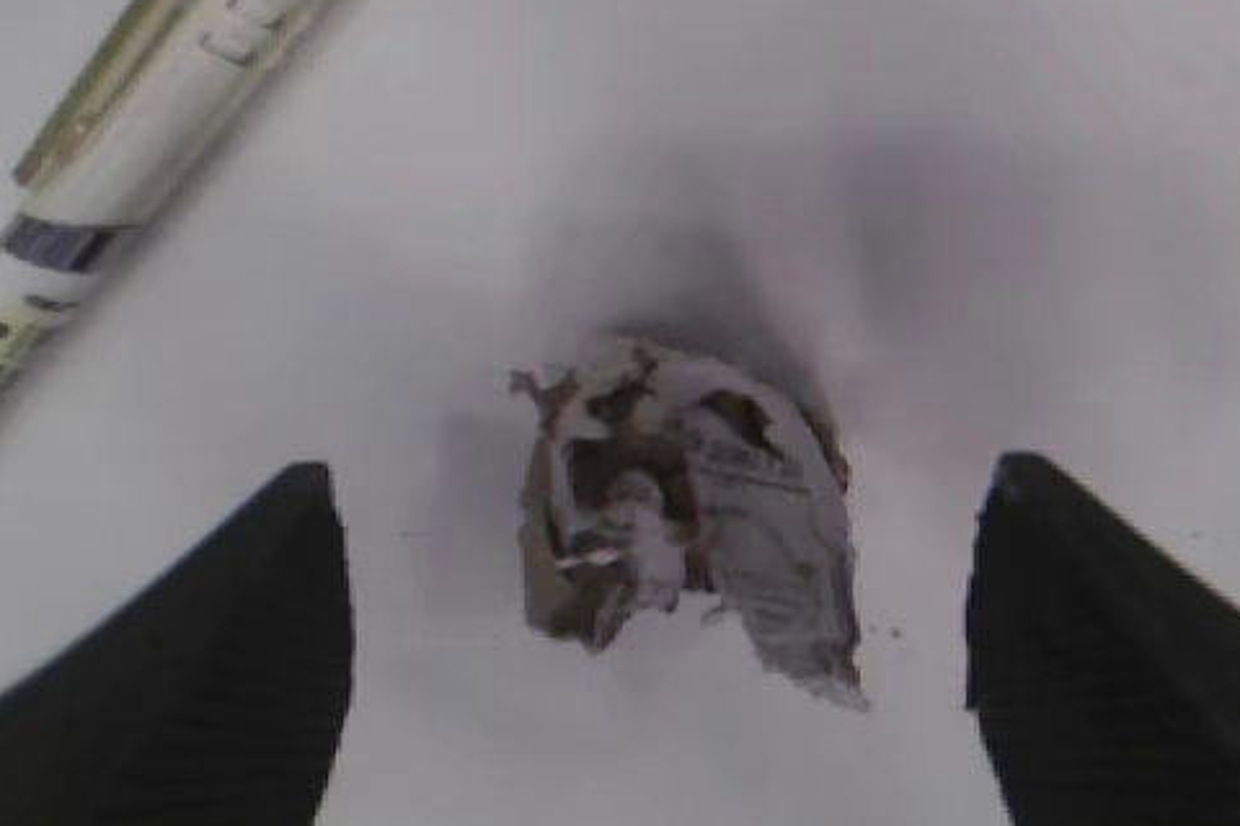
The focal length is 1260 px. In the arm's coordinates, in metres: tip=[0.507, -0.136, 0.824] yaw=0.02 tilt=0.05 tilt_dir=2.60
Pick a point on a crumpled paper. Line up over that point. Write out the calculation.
Crumpled paper: pixel (685, 525)
Going straight down, the gripper lands at: (654, 440)
Offset right in the picture ≈ 0.004 m
Offset up in the picture ≈ -0.013 m
Picture right, in the arm's axes = (cos(yaw), sin(yaw)) = (cos(0.02), sin(0.02)) = (1.000, 0.020)
Picture up, in the arm's axes = (-sin(yaw), cos(yaw)) = (-0.020, 1.000)
Move = offset right * picture right + offset up * picture up = 0.004 * (1.000, 0.020) + (-0.013) * (-0.020, 1.000) = (0.004, -0.013) m
Goal = tip + move = (0.507, -0.136) + (0.004, -0.013) = (0.511, -0.149) m
Length of the move = sqrt(0.004^2 + (-0.013)^2) = 0.014 m
Lined up already (within 0.02 m)? 0.014 < 0.02, so yes
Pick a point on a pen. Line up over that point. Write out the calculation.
Pen: pixel (145, 125)
Going straight down, the gripper lands at: (654, 440)
Offset right in the picture ≈ -0.054 m
Offset up in the picture ≈ 0.028 m
Picture right, in the arm's axes = (cos(yaw), sin(yaw)) = (cos(0.02), sin(0.02)) = (1.000, 0.020)
Picture up, in the arm's axes = (-sin(yaw), cos(yaw)) = (-0.020, 1.000)
Move = offset right * picture right + offset up * picture up = -0.054 * (1.000, 0.020) + 0.028 * (-0.020, 1.000) = (-0.055, 0.027) m
Goal = tip + move = (0.507, -0.136) + (-0.055, 0.027) = (0.452, -0.109) m
Length of the move = sqrt((-0.055)^2 + 0.027^2) = 0.061 m
Lined up already (within 0.02 m)? 0.061 >= 0.02, so no
